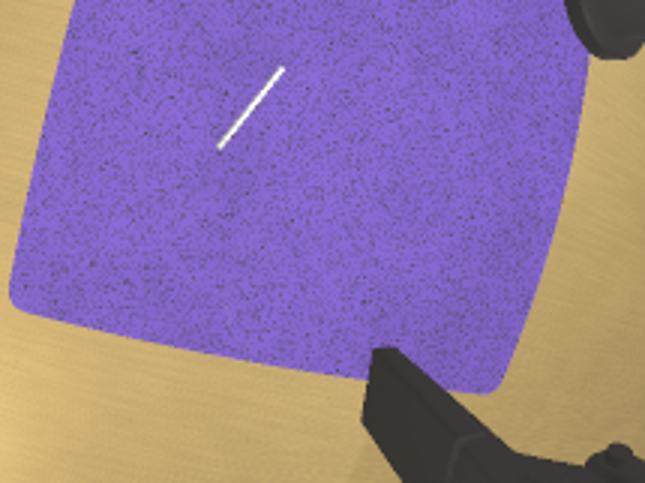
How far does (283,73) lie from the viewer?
0.297 metres

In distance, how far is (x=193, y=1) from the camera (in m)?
0.271

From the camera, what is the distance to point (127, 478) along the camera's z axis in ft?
1.055

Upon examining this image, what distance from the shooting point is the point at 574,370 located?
1.430 feet

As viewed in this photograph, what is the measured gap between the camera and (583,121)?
38.3 centimetres

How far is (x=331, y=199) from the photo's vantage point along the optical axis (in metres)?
0.323

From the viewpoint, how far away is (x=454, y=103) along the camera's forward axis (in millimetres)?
339

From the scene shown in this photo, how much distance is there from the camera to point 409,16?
1.039 ft

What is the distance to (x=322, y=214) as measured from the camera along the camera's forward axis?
32.3 centimetres

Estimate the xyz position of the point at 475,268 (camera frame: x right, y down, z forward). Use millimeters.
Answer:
(107, 19, 371)
